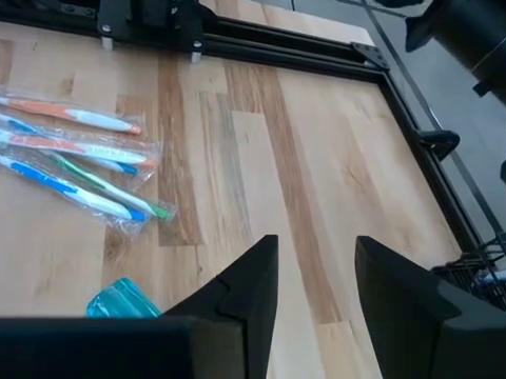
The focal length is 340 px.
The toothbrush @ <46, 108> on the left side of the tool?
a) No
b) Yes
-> b
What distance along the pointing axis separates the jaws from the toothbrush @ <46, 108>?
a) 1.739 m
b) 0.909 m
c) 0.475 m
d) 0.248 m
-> d
